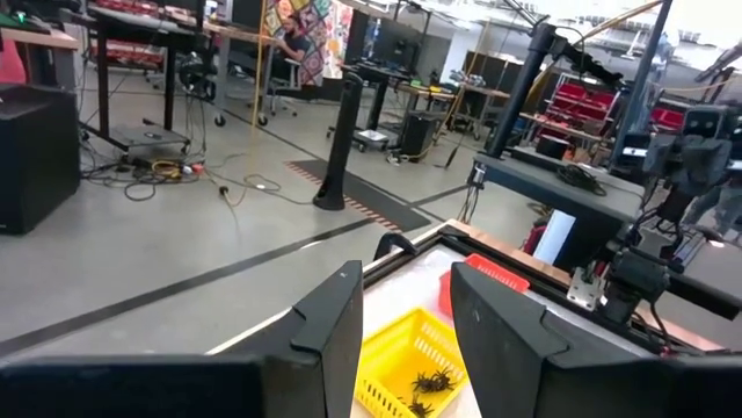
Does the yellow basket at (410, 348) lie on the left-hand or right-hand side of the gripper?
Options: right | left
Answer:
right
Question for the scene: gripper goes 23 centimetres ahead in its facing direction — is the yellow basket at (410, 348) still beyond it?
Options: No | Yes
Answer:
Yes
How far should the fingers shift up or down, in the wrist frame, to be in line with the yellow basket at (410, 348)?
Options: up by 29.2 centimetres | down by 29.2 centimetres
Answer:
down by 29.2 centimetres
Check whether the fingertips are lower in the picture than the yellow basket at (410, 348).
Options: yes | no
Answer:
no
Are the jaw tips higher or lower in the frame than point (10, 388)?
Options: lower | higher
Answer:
higher
